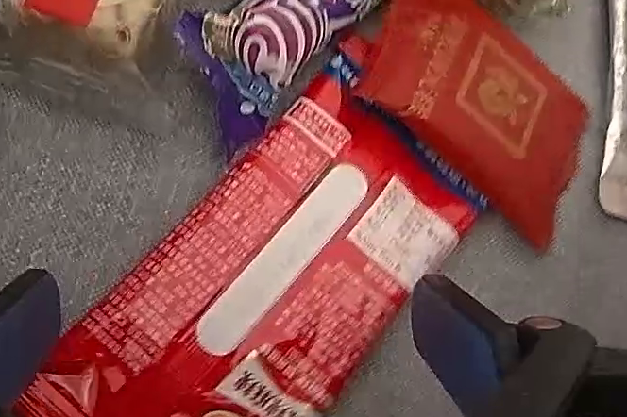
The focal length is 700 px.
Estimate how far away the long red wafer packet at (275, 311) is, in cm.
17.7
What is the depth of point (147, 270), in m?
0.167
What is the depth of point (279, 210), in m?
0.176
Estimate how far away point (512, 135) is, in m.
0.197
